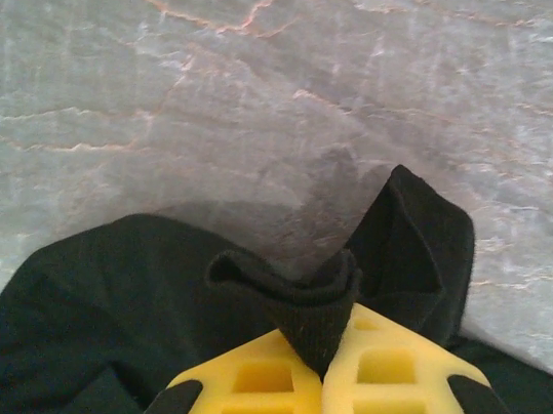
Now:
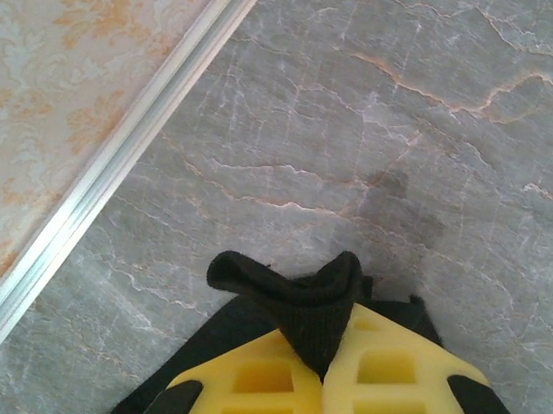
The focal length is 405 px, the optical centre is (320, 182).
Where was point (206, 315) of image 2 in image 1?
[14, 271]
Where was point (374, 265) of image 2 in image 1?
[169, 191]
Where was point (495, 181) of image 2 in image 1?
[267, 93]
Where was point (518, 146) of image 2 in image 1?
[283, 56]
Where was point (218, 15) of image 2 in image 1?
out of view
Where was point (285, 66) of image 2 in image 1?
[51, 8]
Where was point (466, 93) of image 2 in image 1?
[229, 13]
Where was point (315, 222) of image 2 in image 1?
[106, 160]
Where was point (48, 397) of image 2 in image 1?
out of view
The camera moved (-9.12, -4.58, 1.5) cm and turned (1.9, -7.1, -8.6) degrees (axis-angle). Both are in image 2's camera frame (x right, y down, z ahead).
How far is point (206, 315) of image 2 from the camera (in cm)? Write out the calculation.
Same point in image 1: (14, 271)
Lens distortion: small
With the camera's turn undone = (14, 271) rotated by (-1.9, 7.1, 8.6) degrees = (75, 238)
Parallax in x = 75 - 206 = -131 px
Pixels from centre = 75 - 320 = -245 px
Depth = (focal length * move right - pixels from centre * move ahead) / parallax = (405 * (-9.12) - (-245) * 1.5) / (-131) = (-3693.6 - (-367.5)) / (-131) = -3326.1 / (-131) = 25.4 cm
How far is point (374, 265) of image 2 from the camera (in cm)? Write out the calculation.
Same point in image 1: (169, 191)
Lens distortion: small
With the camera's turn undone = (169, 191) rotated by (-1.9, 7.1, 8.6) degrees = (223, 186)
Parallax in x = 223 - 374 = -151 px
Pixels from centre = 223 - 320 = -97 px
Depth = (focal length * move right - pixels from centre * move ahead) / parallax = (405 * (-9.12) - (-97) * 1.5) / (-151) = (-3693.6 - (-145.5)) / (-151) = -3548.1 / (-151) = 23.5 cm
